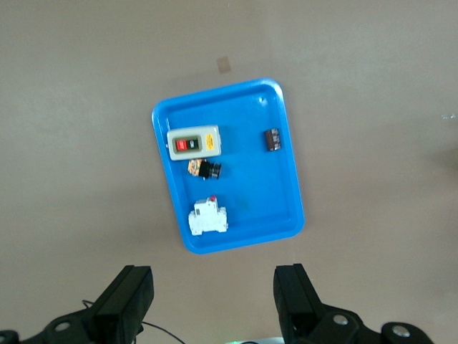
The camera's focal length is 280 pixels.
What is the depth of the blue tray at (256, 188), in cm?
58.3
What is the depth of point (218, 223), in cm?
58.2
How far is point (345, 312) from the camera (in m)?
0.124
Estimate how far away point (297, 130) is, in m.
0.583
